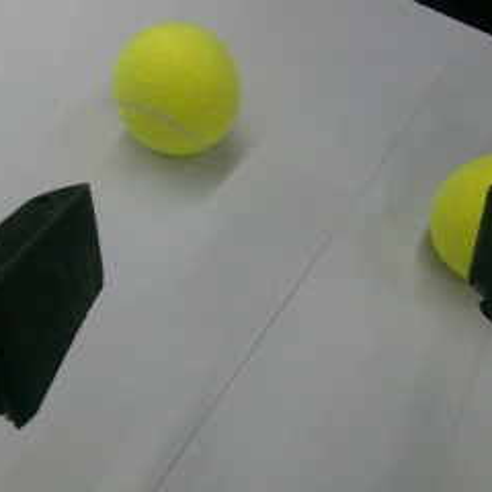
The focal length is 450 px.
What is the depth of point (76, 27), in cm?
30.9
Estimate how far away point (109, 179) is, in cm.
24.0
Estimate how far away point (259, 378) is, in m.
0.19
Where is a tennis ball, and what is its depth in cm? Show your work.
Position in the image: (175, 70)
Edge pixels: (113, 89), (238, 89)
Span in pixels = 238 - 113 = 125 px
Real span ≈ 6.2 cm
Distance from the camera = focal length × real span / span in pixels = 450 × 6.2 / 125 = 22.3 cm
